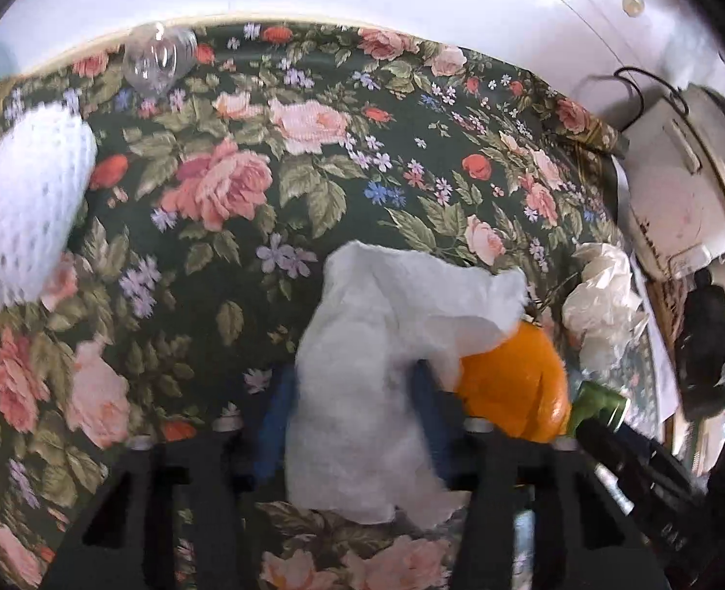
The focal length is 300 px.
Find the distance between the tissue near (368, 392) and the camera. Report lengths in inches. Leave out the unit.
4.1
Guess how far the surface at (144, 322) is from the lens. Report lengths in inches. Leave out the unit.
4.0
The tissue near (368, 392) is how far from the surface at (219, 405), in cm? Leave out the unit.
6.0
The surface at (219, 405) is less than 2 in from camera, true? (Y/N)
N
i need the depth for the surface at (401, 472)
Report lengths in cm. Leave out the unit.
9.6
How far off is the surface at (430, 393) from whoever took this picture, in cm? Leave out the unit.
9.2
